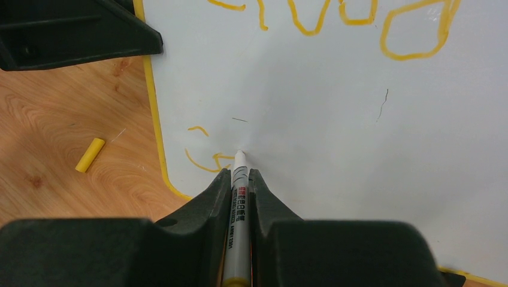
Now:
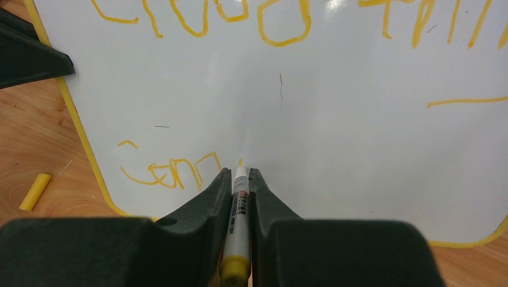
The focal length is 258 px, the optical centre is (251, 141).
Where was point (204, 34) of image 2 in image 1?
[315, 33]
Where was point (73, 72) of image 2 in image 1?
[161, 51]
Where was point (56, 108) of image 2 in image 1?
[112, 72]
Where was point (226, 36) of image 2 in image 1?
[340, 40]
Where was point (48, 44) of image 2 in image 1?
[142, 19]
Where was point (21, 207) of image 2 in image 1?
[76, 167]
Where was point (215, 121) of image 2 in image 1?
[298, 124]
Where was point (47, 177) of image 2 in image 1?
[101, 142]
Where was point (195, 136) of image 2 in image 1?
[272, 135]
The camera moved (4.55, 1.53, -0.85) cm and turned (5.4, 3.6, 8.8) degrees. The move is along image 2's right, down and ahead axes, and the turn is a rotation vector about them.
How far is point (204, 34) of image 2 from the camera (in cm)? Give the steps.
In image 1: (315, 33)
Lens distortion: small
Without the rotation = (315, 33) rotated by (-5.4, -3.6, -8.8) degrees = (282, 55)
Parallax in x = 282 - 204 = 78 px
Pixels from centre = 282 - 251 = 31 px
Depth = (focal length * move right - pixels from centre * move ahead) / parallax = (258 * 4.55 - 31 * (-0.85)) / 78 = (1173.9 - (-26.35)) / 78 = 1200.25 / 78 = 15.4 cm
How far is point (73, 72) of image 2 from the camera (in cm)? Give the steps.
In image 1: (161, 51)
Lens distortion: small
Without the rotation = (161, 51) rotated by (-5.4, -3.6, -8.8) degrees = (134, 91)
Parallax in x = 134 - 73 = 61 px
Pixels from centre = 134 - 251 = -117 px
Depth = (focal length * move right - pixels from centre * move ahead) / parallax = (258 * 4.55 - (-117) * (-0.85)) / 61 = (1173.9 - 99.45) / 61 = 1074.45 / 61 = 17.6 cm
